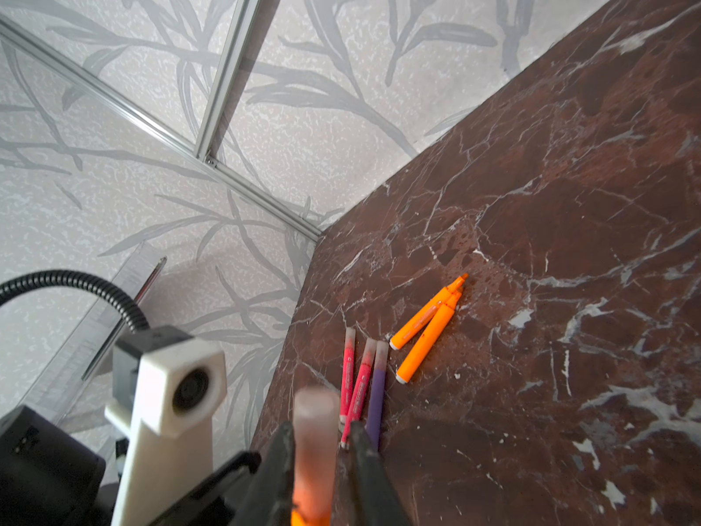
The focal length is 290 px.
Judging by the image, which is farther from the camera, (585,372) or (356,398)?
(356,398)

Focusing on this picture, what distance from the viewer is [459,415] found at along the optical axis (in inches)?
11.29

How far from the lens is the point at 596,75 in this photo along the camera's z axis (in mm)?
356

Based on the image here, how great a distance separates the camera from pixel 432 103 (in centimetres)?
56.6

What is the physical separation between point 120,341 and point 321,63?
0.57 m

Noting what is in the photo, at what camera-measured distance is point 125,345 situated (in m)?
0.12

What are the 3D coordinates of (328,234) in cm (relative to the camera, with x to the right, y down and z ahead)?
(-6.5, -7.4, 82.2)

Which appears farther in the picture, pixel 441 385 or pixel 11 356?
pixel 11 356

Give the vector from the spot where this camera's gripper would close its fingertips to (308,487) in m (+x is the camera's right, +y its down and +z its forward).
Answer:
(-0.002, 0.016, 0.001)

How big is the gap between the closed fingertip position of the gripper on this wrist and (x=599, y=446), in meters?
0.21

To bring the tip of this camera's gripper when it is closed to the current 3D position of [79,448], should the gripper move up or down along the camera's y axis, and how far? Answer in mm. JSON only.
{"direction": "down", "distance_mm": 55}

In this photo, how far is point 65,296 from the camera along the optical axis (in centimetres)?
52.5

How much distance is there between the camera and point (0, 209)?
499mm

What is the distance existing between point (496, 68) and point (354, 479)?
59.3 centimetres

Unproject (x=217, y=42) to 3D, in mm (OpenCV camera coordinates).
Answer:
(-258, -398, 546)

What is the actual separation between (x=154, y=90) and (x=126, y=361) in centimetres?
76.6

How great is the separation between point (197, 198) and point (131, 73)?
28.9 centimetres

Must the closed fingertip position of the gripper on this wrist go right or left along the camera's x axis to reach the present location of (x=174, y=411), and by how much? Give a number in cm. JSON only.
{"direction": "left", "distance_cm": 6.2}

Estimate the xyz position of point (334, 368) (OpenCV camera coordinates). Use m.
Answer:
(-0.028, 0.163, 0.485)

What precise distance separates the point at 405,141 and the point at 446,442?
52.7cm

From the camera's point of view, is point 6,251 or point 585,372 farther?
point 6,251

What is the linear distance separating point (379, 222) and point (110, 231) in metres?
0.59

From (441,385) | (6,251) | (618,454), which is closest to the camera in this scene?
(618,454)

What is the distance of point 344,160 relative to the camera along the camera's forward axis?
2.303 feet

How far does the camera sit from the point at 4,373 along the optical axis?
0.45 meters

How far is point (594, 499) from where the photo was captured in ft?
0.65

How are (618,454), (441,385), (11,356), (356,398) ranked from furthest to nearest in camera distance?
(11,356), (356,398), (441,385), (618,454)
